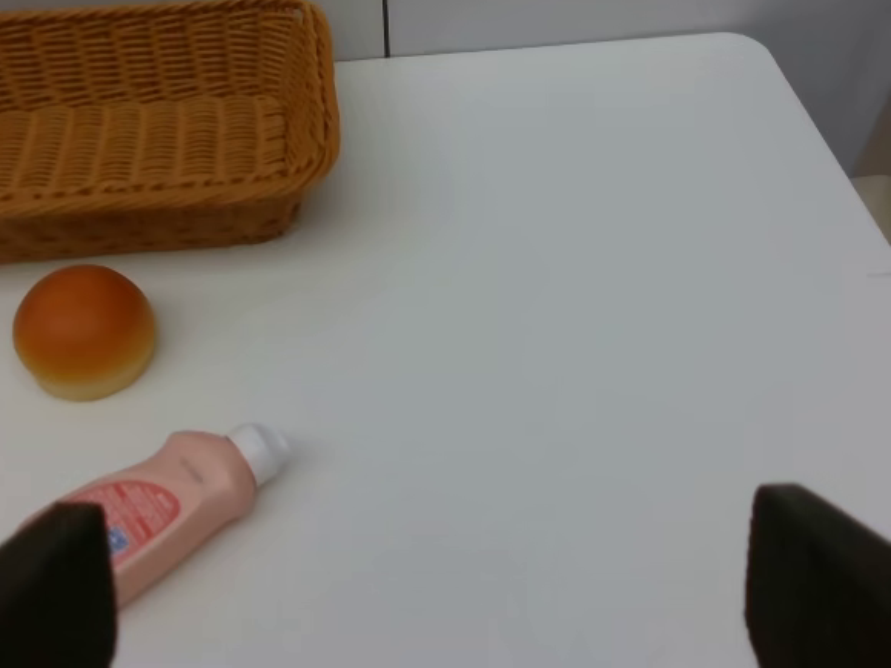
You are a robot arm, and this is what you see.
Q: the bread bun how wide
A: The bread bun: about 6.5 centimetres.
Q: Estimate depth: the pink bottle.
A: I'd estimate 39.0 centimetres.
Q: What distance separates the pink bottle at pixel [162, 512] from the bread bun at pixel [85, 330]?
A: approx 11.0 centimetres
